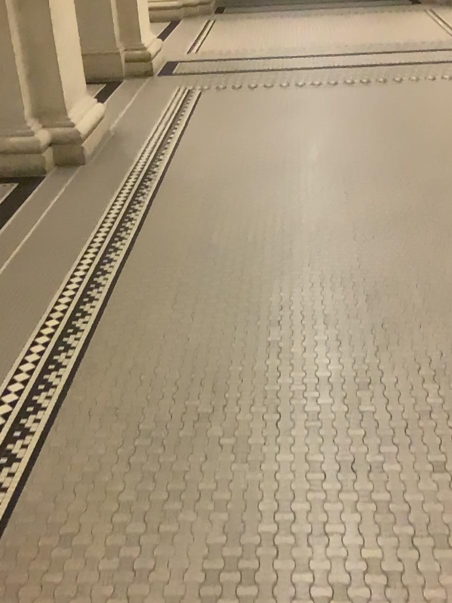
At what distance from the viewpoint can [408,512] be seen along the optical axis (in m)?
1.89

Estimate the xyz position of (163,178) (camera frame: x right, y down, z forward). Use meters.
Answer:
(-0.34, -0.67, 4.44)

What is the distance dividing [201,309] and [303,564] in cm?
135

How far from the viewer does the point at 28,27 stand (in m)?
4.44

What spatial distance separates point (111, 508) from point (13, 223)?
7.54 ft

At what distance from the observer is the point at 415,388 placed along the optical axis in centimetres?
239

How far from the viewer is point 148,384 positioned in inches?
97.9

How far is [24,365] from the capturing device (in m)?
2.63

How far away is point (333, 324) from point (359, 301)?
0.21 m

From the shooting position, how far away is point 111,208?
4.05m

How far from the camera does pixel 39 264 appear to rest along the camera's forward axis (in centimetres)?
343

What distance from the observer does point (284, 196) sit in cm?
406

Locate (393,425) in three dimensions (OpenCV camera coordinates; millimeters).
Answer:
(469, 349, 2218)

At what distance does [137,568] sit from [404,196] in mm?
2695

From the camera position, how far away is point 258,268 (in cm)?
327

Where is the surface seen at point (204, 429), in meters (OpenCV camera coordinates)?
(-0.06, 0.36, 2.25)
